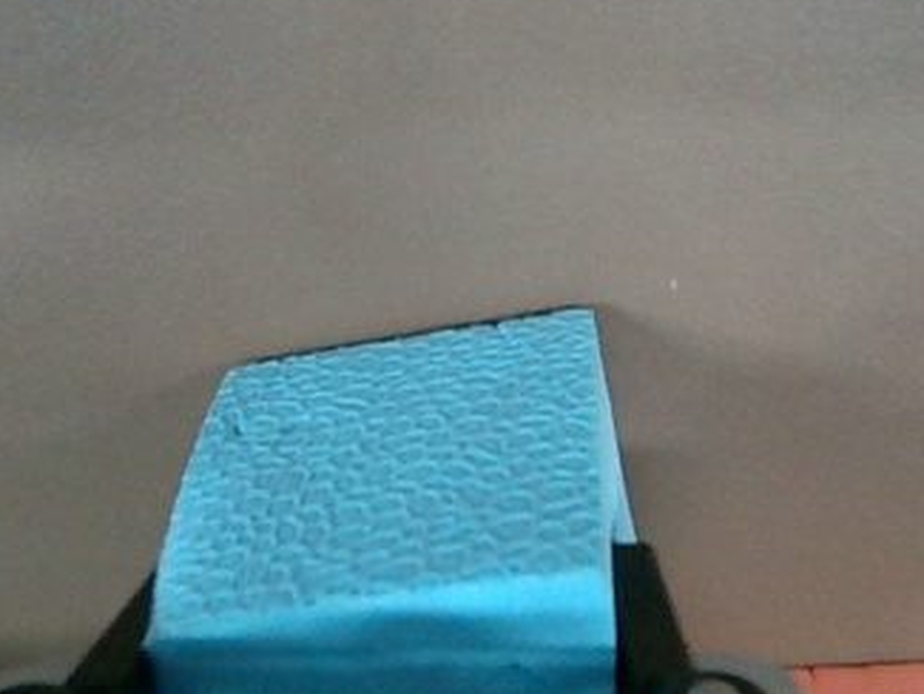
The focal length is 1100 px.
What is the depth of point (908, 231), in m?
0.167
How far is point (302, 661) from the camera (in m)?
0.122
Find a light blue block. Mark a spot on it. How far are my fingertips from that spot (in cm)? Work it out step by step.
Where the fingertips would meet: pixel (409, 590), depth ≈ 16.4 cm
Light blue block: pixel (382, 632), depth ≈ 12.1 cm
Ahead = object depth − fingertip depth = 12.1 − 16.4 = -4.3 cm
Right of the fingertips ≈ 0.0 cm
Down from the fingertips ≈ -1.1 cm
Distance = √(ahead² + right² + down²) = √((-4.3)² + 0.0² + (-1.1)²) = 4.4 cm
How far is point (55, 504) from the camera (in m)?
0.192
